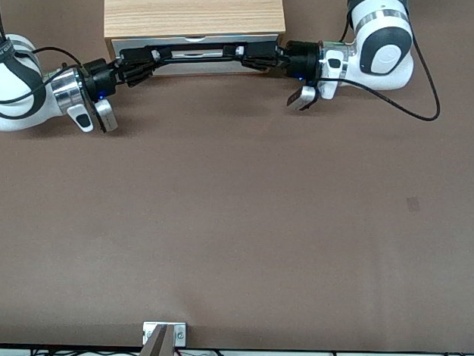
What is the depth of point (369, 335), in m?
0.96
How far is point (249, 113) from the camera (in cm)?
111.3
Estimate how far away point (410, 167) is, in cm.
107.5
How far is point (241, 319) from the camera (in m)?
0.98
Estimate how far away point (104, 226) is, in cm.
103.2
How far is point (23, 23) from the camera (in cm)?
119.2
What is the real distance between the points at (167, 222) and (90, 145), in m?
0.24
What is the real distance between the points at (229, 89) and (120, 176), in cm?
31.6
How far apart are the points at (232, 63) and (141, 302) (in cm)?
51.1
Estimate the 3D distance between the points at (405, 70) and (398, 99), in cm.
21.2
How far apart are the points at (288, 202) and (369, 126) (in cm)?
25.8
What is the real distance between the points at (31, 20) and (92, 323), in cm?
69.8
